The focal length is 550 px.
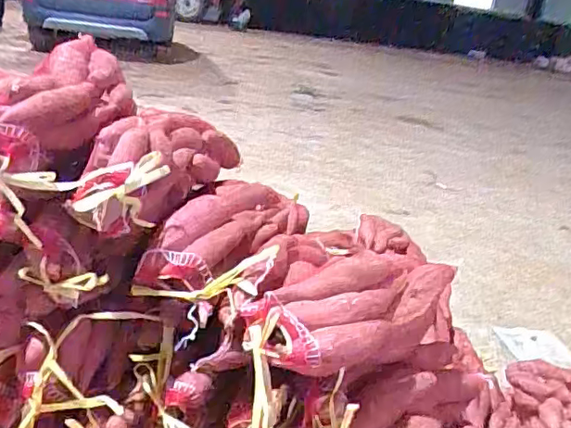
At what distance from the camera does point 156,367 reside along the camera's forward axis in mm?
748

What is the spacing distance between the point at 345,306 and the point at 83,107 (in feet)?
1.421

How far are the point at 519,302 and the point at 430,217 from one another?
2.541 ft

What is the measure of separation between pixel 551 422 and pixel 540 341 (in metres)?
0.794

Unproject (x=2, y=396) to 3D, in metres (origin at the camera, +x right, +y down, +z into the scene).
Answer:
(-0.403, 0.259, 0.777)

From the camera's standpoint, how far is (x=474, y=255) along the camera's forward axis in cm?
218.1

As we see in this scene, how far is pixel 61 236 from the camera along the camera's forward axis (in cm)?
71.7

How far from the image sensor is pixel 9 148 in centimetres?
62.7

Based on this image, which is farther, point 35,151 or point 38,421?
point 38,421

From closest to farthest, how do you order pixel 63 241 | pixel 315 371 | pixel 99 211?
pixel 315 371 → pixel 99 211 → pixel 63 241

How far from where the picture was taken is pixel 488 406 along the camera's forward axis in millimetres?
1080

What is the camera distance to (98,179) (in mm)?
645

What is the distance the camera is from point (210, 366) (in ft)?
2.229

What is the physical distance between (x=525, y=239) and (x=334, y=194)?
0.924 meters

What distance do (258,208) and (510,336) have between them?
117.7 centimetres

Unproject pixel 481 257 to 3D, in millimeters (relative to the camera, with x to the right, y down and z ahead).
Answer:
(787, 173, 2190)

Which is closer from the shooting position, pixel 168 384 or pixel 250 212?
pixel 168 384

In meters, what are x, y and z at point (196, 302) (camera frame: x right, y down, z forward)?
(-0.113, 0.112, 0.690)

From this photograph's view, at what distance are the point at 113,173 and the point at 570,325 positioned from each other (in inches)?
71.33

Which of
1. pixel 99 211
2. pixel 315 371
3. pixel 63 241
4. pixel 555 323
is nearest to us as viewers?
pixel 315 371

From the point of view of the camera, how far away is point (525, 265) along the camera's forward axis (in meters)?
2.269

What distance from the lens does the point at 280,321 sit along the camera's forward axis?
583mm

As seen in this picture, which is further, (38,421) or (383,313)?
(38,421)
